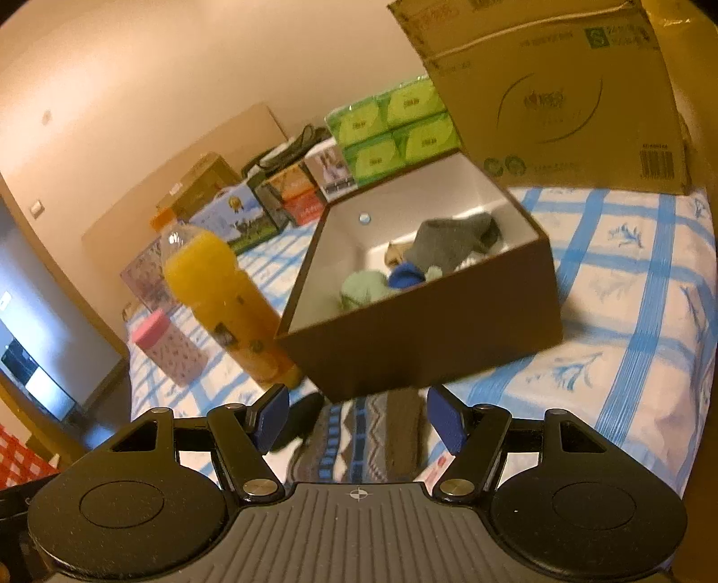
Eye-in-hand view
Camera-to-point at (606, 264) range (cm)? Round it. 30
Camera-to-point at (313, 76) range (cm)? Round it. 135
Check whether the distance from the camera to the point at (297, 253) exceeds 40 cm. Yes.
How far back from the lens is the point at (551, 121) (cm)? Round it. 38
